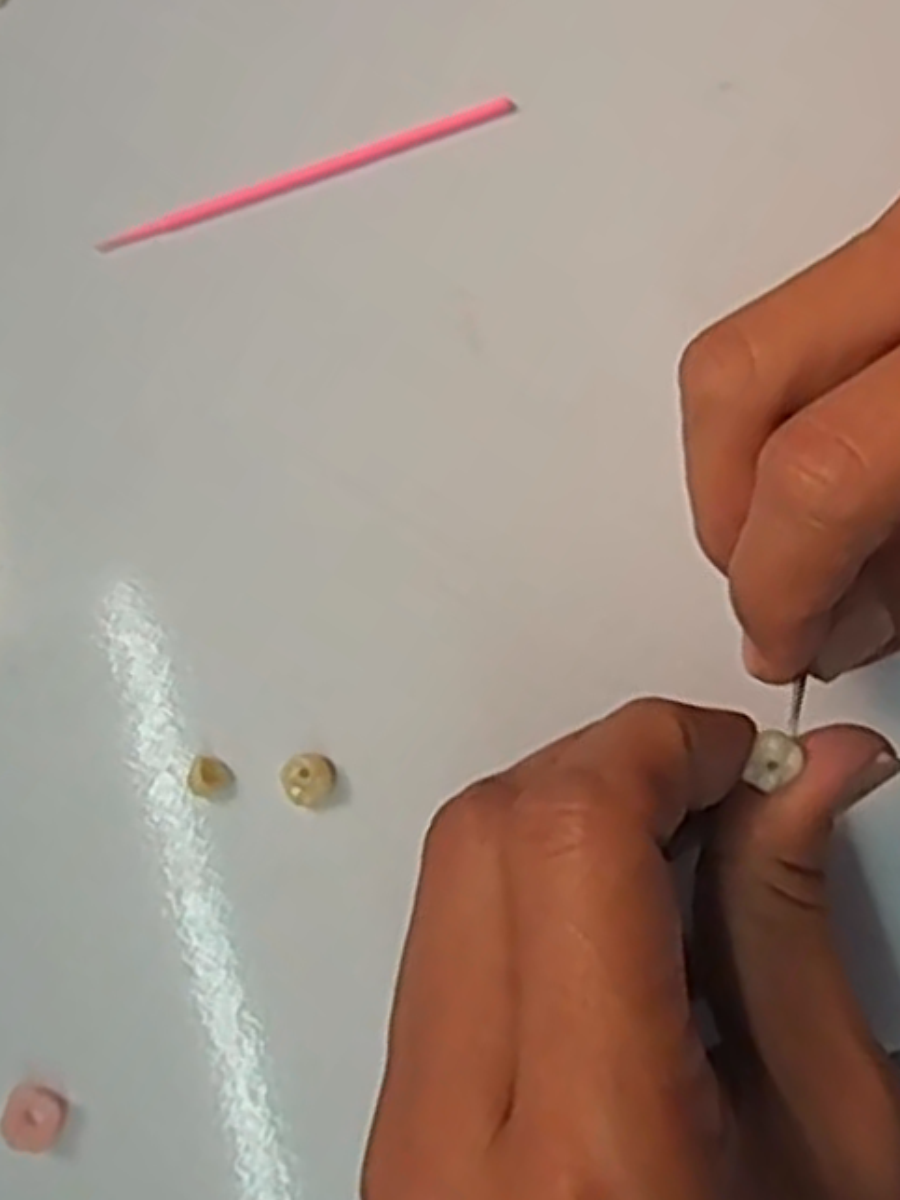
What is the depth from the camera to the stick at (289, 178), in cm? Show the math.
Opposite edges: (97, 249), (514, 104)
Actual span parallel to the image plane ≈ 9.7 cm
Apparent span = sqrt((514 - 97)^2 + (249 - 104)^2) = 441 px
Focal length ≈ 1210 px
Distance = focal length * actual span / apparent span = 1210 * 9.7 / 441 = 26.6 cm
